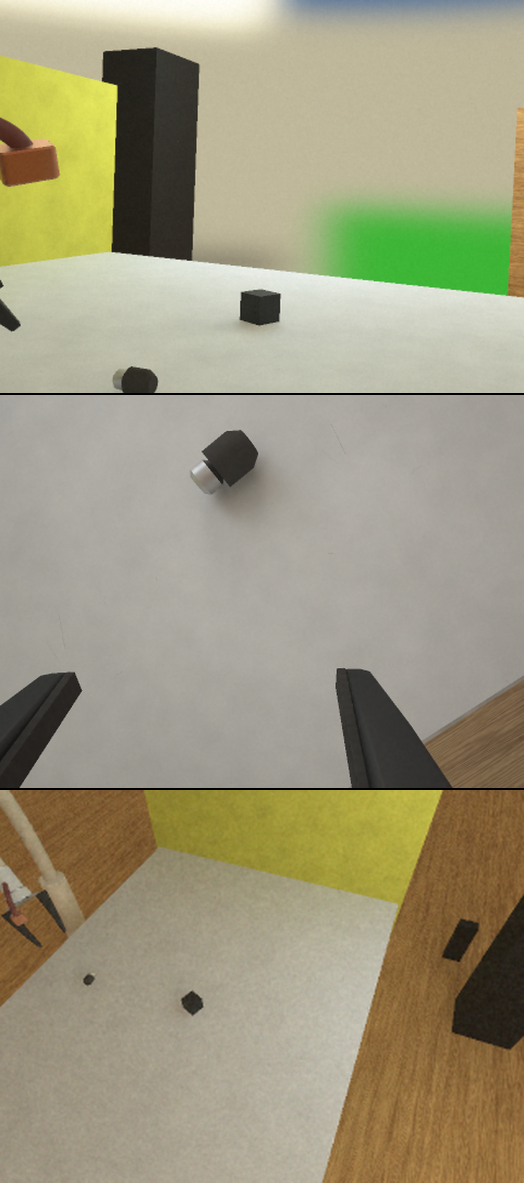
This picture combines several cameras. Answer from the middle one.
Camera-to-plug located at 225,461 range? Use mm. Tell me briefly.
That's 197 mm.

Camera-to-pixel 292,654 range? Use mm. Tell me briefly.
That's 192 mm.

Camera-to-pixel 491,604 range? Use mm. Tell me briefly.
That's 170 mm.

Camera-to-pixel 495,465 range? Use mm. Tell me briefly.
That's 179 mm.

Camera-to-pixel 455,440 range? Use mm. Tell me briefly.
That's 187 mm.

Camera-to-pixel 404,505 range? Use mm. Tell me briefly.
That's 189 mm.

